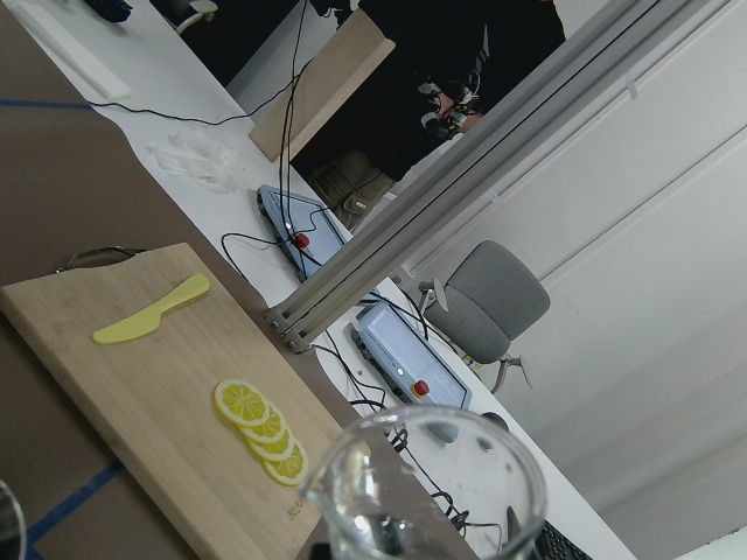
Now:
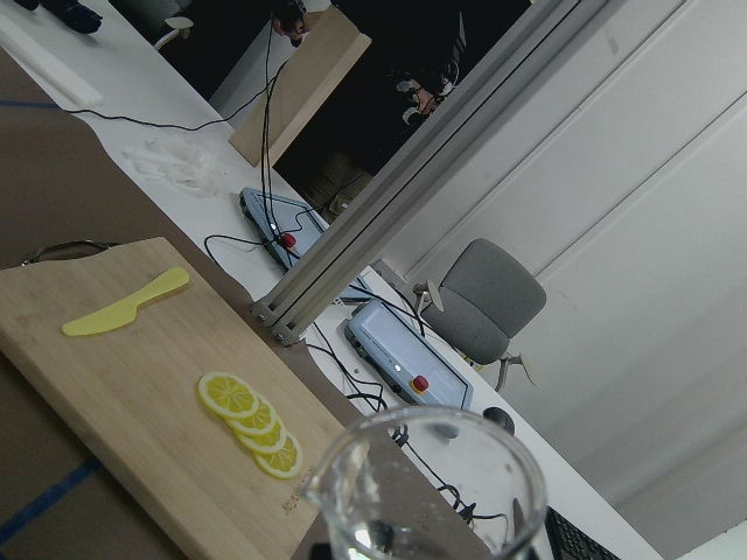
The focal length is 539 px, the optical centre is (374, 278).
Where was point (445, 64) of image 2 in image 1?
[467, 75]
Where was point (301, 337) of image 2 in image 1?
[312, 344]
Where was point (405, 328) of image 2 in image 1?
[409, 331]
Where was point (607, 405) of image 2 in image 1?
[602, 411]
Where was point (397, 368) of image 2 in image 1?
[399, 371]
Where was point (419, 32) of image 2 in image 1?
[443, 41]
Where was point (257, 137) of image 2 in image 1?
[277, 133]
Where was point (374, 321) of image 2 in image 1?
[379, 323]
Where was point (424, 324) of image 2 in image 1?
[428, 327]
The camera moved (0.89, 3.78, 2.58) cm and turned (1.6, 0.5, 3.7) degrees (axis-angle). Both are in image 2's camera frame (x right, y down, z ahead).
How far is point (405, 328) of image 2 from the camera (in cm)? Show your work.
Match in image 1: (409, 331)
Lens distortion: small
Without the rotation = (409, 331) rotated by (-1.6, -0.5, -3.7) degrees = (408, 344)
Shift in y = 344 - 328 = 16 px
Pixels from centre = 344 - 278 = 66 px
Depth = (focal length * move down - pixels from centre * move ahead) / shift = (539 * 3.78 - 66 * 2.58) / 16 = (2037.42 - 170.28) / 16 = 1867.14 / 16 = 116.7 cm
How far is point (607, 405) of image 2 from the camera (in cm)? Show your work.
Match in image 1: (602, 411)
Lens distortion: small
Without the rotation = (602, 411) rotated by (-1.6, -0.5, -3.7) degrees = (607, 412)
Shift in y = 412 - 405 = 7 px, too small to triangulate
Depth by eye: about 254.7 cm
